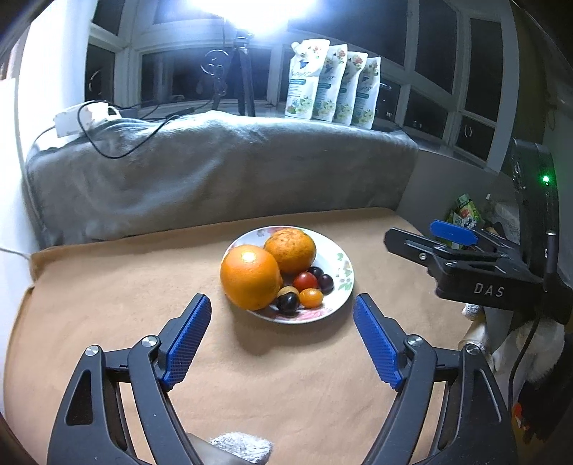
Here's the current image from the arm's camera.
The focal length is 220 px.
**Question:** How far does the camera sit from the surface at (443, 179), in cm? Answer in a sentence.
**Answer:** Seen from the camera, the surface at (443, 179) lies at a depth of 52.6 centimetres.

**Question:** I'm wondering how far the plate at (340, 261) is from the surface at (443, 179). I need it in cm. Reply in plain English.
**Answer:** Straight-line distance, the surface at (443, 179) to the plate at (340, 261): 50.8 centimetres.

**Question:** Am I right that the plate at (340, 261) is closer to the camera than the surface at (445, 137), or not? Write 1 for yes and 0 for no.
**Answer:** 1

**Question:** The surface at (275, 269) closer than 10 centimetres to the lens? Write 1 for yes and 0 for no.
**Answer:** 0

